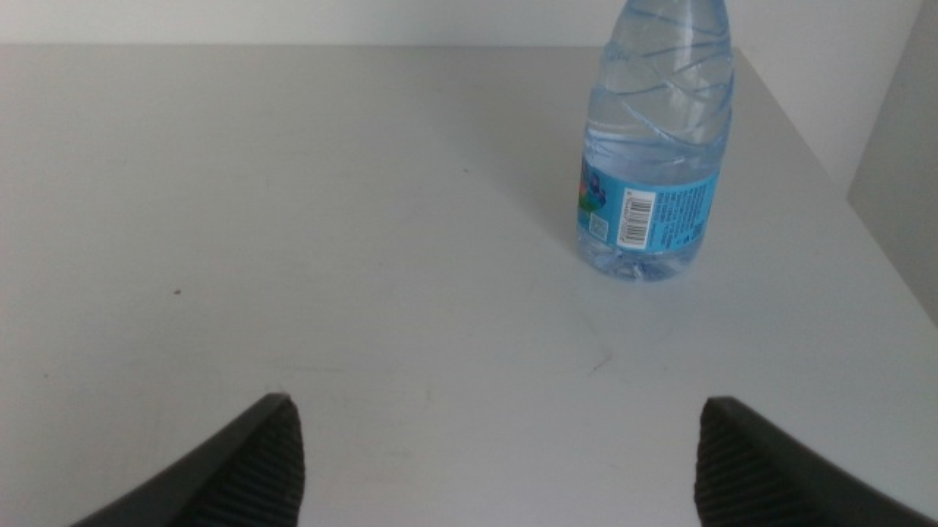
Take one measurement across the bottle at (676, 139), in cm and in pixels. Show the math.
Physical size ≈ 6.3 cm
Edges: (587, 127), (725, 146)
Size in pixels = sqrt((725 - 587)^2 + (146 - 127)^2) = 139 px
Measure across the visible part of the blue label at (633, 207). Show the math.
Physical size ≈ 6.2 cm
Edges: (579, 202), (707, 215)
Size in pixels = sqrt((707 - 579)^2 + (215 - 202)^2) = 129 px
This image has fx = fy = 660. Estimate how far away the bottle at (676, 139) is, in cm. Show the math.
Distance from the camera = focal length * physical size / size in pixels = 660 * 6.3 / 139 = 29.9 cm
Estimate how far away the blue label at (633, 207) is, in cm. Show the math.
Distance from the camera = focal length * physical size / size in pixels = 660 * 6.2 / 129 = 31.7 cm
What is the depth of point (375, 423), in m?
0.28
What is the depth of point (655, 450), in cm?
27.1
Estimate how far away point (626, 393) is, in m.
0.29
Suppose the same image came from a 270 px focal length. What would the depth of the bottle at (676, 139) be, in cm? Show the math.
Distance from the camera = focal length * physical size / size in pixels = 270 * 6.3 / 139 = 12.2 cm
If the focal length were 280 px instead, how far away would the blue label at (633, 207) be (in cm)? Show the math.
Distance from the camera = focal length * physical size / size in pixels = 280 * 6.2 / 129 = 13.5 cm
